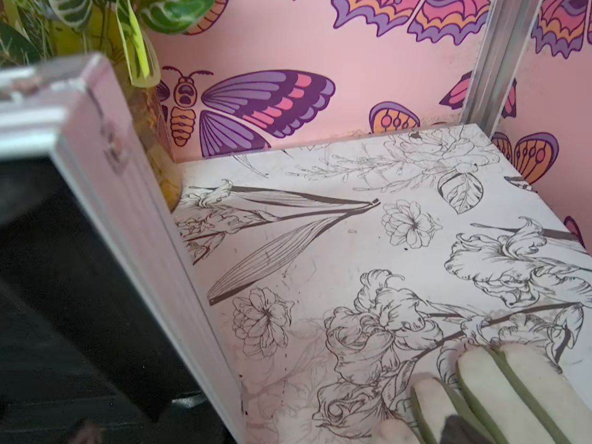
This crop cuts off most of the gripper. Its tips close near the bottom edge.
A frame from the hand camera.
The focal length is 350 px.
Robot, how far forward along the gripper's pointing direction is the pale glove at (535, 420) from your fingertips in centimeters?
Estimated 9.1 centimeters.

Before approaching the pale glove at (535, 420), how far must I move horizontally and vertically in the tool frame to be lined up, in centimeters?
It's 17.0 centimeters right and 10.9 centimeters down in the gripper's frame.

